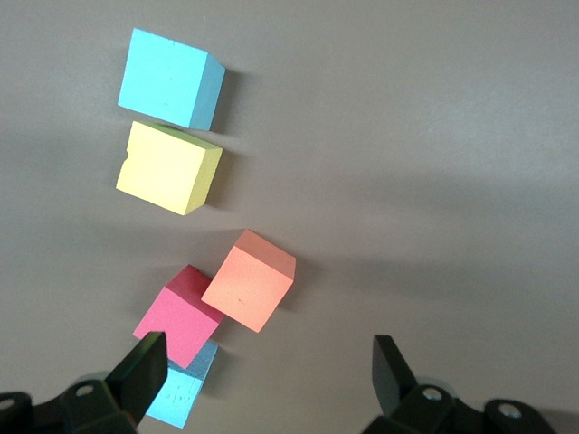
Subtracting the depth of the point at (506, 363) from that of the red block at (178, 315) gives -0.064 meters.
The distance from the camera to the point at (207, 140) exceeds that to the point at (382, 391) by 0.204 meters.
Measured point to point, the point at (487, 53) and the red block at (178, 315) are 0.364 meters apart.
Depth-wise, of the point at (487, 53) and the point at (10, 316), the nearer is the point at (487, 53).
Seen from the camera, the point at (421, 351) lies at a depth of 0.380 meters.
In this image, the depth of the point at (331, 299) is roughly 0.370 meters.
